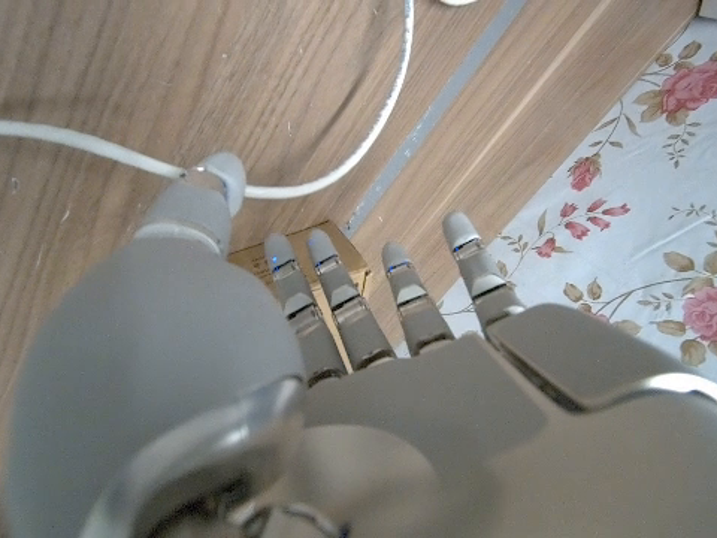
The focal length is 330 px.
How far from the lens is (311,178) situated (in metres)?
0.25

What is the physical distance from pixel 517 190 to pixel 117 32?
0.43 meters

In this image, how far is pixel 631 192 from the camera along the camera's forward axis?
41.2cm

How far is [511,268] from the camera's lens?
0.47 meters

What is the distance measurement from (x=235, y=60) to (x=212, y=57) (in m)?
0.01

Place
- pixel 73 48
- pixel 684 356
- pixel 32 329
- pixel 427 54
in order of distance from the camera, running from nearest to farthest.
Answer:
pixel 73 48 < pixel 32 329 < pixel 427 54 < pixel 684 356

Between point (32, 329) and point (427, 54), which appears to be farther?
point (427, 54)

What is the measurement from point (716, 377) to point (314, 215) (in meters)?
0.41

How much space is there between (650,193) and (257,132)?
0.44 metres

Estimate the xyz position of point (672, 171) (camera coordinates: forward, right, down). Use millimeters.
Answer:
(393, 349, -100)

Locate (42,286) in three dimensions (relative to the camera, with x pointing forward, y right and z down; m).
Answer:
(0.187, -0.187, 0.009)

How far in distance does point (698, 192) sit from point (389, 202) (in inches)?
13.26

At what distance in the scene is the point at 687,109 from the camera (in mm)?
400

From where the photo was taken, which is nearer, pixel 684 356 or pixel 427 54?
pixel 427 54

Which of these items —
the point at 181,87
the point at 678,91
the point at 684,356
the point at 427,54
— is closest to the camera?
the point at 181,87

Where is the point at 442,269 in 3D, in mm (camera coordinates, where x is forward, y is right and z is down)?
(464, 114, 2)

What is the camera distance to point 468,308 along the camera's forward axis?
0.50 m

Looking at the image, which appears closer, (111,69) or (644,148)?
(111,69)

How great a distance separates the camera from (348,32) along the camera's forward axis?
20.5cm

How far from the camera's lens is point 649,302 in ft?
1.24

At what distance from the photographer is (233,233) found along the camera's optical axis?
0.24m

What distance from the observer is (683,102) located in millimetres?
405

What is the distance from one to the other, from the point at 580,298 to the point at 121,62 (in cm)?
47.7
